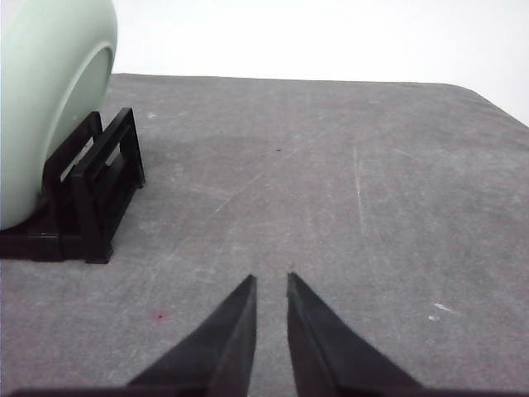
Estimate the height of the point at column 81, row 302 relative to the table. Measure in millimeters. About 0 mm.
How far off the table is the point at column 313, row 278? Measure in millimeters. About 0 mm.
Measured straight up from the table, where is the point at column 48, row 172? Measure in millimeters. About 77 mm.
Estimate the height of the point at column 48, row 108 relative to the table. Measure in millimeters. About 122 mm.
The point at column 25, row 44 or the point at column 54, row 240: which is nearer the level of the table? The point at column 54, row 240.
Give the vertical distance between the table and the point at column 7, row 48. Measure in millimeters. About 157 mm.
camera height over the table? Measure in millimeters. About 205 mm.
